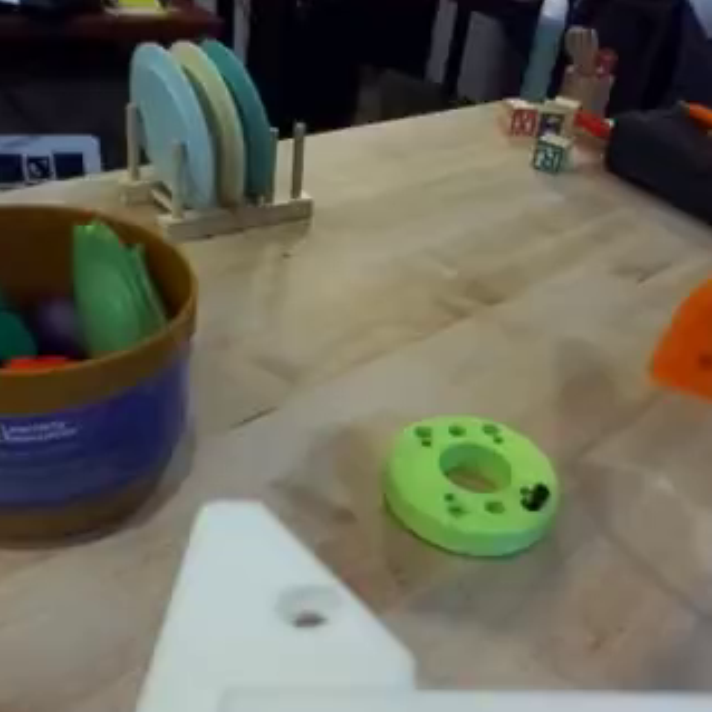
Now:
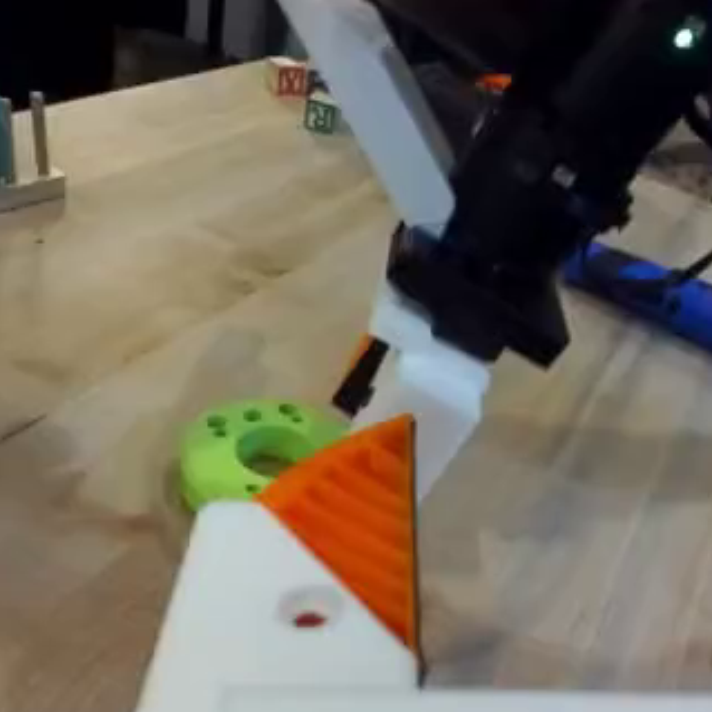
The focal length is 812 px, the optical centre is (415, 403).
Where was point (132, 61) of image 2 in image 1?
[374, 100]
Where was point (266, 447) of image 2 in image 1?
[467, 461]
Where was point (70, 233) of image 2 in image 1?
[312, 250]
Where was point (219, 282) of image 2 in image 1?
[437, 305]
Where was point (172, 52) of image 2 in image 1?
[411, 93]
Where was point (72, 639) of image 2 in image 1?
hidden
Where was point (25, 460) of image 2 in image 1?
[256, 445]
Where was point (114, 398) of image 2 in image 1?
[335, 400]
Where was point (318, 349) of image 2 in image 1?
[523, 377]
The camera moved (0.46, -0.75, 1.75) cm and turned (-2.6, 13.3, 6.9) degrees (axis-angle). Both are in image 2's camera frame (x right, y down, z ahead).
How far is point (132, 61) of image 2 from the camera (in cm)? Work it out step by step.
Match in image 1: (374, 100)
Lens distortion: small
Without the rotation = (374, 100) rotated by (2.6, -13.3, -6.9) degrees = (135, 62)
Disparity in x = 135 − 132 = 3 px, too small to triangulate
Estimated depth ≈ 249.2 cm
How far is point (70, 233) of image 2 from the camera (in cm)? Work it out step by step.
Match in image 1: (312, 250)
Lens distortion: small
Without the rotation = (312, 250) rotated by (2.6, -13.3, -6.9) degrees = (87, 227)
Disparity in x = 87 − 70 = 17 px
Pixels from centre = 87 − 415 = -328 px
Depth = (focal length × move right − pixels from centre × move ahead) ÷ disparity = (812 × 0.46 − (-328) × 1.75) ÷ 17 = (373.52 − (-574)) ÷ 17 = 947.52 ÷ 17 = 55.7 cm
